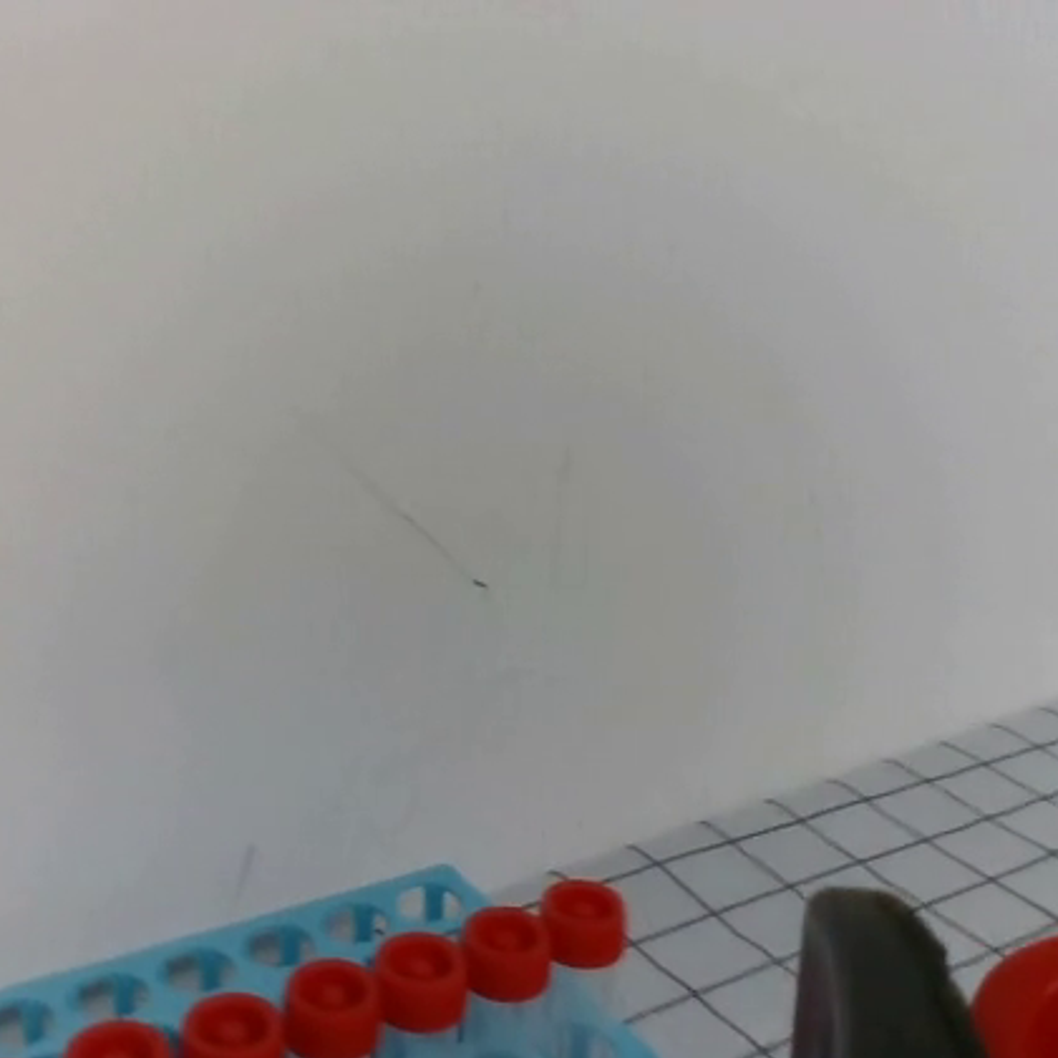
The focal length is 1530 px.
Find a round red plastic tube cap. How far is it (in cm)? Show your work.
Position in the image: (505, 938)
Endpoints: (506, 908), (506, 1001)
Size in the image = 1001 - 908 = 93 px
True size ~ 3.0 cm
Depth = focal length * true size / size in the image = 1530 * 3.0 / 93 = 49.4 cm
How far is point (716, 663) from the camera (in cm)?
71.3
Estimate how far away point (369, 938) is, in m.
0.57
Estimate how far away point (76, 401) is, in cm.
48.6
